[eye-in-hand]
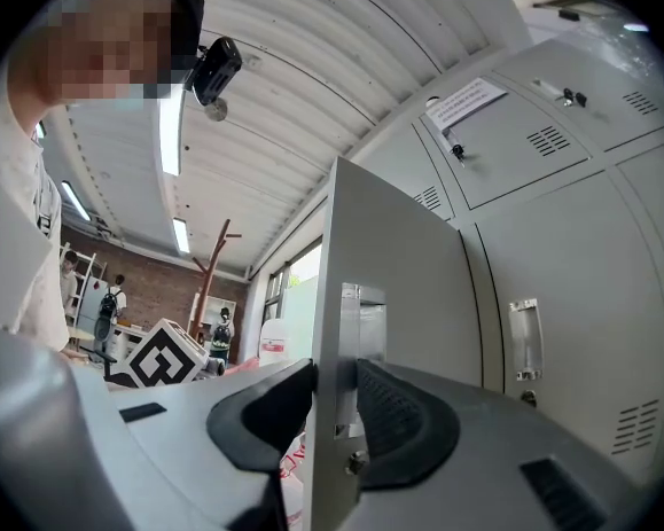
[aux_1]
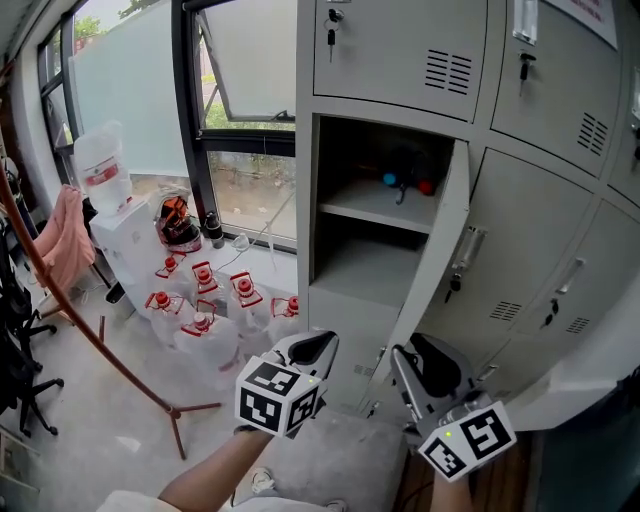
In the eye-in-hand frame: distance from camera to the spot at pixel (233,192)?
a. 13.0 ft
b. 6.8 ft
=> b
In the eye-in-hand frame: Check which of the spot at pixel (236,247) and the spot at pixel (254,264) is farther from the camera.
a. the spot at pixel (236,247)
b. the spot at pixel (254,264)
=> b
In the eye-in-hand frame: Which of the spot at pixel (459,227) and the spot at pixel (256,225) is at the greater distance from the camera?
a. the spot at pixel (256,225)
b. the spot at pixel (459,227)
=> a
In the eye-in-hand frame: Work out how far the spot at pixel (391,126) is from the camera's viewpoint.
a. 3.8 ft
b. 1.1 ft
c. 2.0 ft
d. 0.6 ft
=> a
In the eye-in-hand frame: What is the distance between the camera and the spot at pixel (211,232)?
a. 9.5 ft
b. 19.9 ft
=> a
